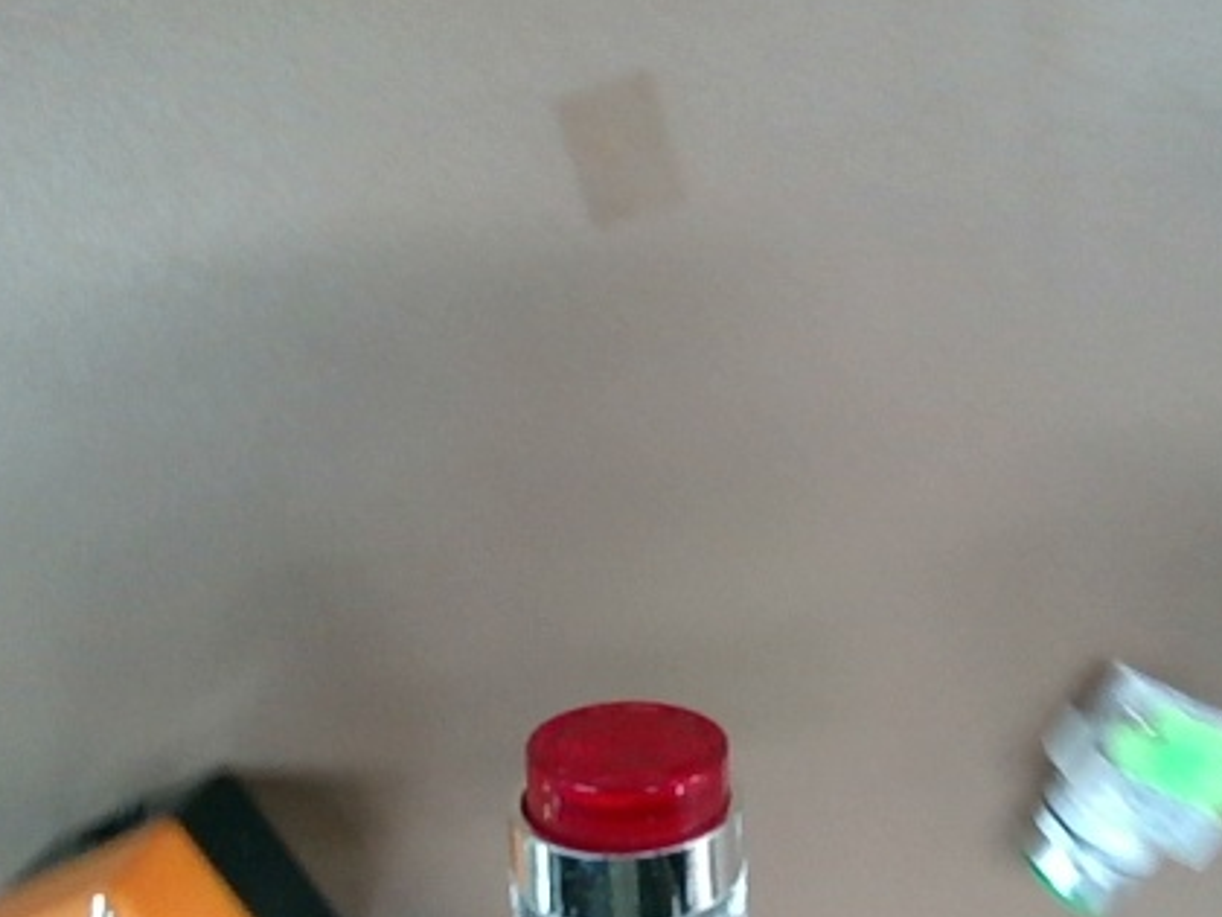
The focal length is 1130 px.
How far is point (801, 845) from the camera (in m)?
0.331
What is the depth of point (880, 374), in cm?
27.5
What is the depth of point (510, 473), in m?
0.290
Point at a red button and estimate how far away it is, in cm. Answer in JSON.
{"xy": [629, 775], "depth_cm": 12.4}
